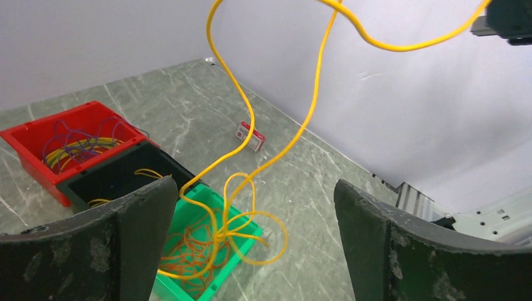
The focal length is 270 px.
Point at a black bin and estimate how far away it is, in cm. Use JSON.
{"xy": [108, 181], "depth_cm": 40.7}
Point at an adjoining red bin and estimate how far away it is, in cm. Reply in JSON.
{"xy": [28, 136], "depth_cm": 38.8}
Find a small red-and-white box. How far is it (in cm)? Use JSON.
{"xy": [257, 139], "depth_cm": 61.8}
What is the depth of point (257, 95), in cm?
82.3
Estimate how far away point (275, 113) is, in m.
0.780
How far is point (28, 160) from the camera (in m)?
0.350
